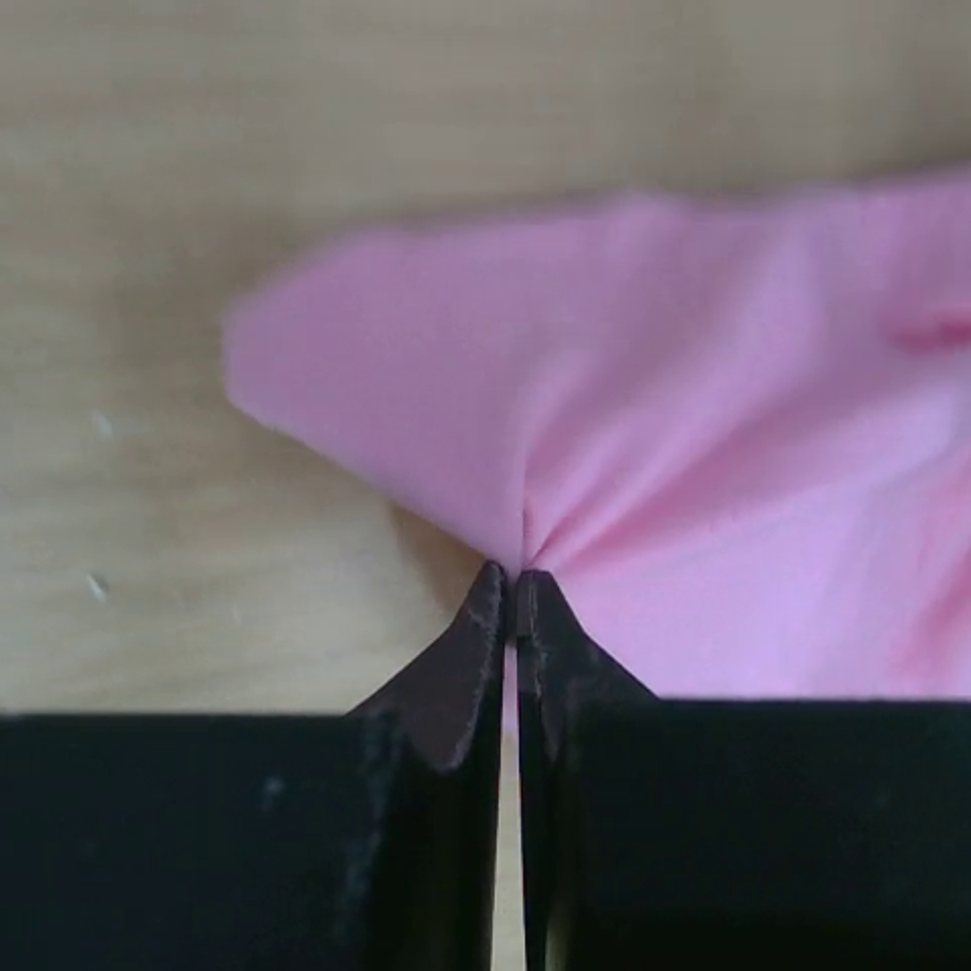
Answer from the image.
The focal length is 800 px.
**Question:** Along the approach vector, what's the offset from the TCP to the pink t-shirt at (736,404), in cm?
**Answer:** 11.6 centimetres.

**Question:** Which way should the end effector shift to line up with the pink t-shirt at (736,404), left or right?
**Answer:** Right.

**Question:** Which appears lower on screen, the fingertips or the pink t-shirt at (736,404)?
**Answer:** The fingertips.

